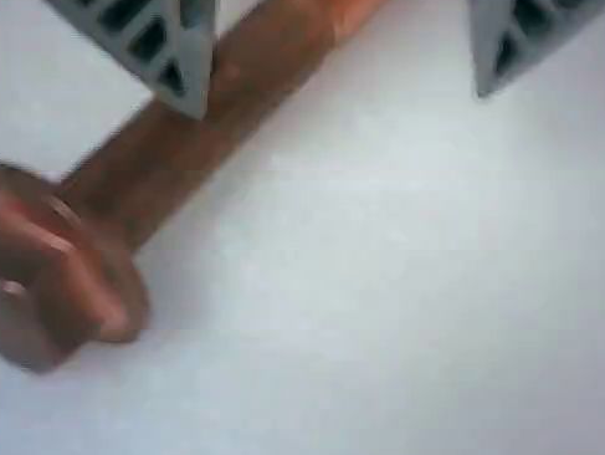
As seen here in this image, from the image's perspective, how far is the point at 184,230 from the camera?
15.1cm

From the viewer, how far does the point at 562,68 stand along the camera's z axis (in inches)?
5.11

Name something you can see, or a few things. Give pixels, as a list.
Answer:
- copper bolt [194, 149]

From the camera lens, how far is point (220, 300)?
0.161 metres

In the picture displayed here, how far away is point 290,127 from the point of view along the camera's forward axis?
0.452 ft
